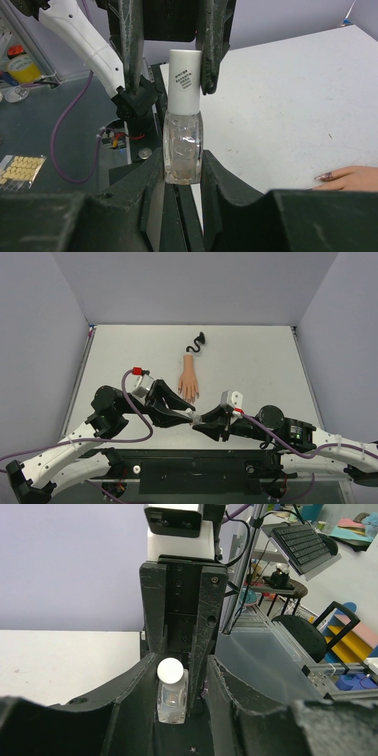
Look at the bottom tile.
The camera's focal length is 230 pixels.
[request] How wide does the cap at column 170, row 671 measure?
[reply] 15mm
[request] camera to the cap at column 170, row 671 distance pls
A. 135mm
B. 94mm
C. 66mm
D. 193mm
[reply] A
